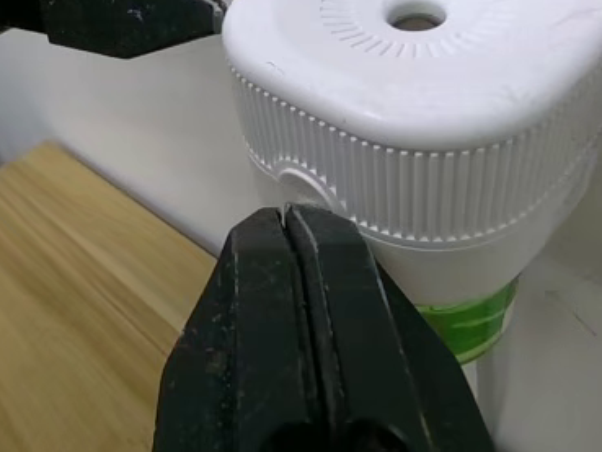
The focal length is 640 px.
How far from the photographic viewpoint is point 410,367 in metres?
0.07

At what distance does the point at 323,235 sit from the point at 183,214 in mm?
375

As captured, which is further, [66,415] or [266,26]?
[66,415]

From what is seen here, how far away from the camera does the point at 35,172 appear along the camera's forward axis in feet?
1.71

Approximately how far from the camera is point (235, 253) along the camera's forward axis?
7.7 centimetres

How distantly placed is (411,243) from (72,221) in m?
0.42

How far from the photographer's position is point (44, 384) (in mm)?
358

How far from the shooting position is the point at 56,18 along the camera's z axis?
14.6 centimetres

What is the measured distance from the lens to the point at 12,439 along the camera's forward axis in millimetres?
334

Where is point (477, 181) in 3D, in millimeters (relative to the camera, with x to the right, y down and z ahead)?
(23, -6, 85)

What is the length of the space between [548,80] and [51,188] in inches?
18.92

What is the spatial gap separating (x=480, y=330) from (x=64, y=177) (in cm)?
45.8

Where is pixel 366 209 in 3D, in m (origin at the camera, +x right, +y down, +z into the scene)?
(0.009, -0.002, 0.092)

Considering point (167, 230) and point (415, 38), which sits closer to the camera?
point (415, 38)

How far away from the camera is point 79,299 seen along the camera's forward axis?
0.40 metres

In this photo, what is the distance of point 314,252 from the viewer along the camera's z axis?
76 millimetres

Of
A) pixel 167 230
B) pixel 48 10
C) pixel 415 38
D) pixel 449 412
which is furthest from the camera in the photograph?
pixel 167 230

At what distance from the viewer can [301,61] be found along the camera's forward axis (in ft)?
0.29

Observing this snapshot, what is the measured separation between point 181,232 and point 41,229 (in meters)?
0.11

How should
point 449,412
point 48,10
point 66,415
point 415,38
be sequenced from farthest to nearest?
point 66,415
point 48,10
point 415,38
point 449,412

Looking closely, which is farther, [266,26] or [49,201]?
[49,201]

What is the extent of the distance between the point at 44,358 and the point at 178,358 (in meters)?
0.34

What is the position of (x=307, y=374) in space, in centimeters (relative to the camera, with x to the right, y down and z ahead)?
(0.0, 1.4, 6.4)
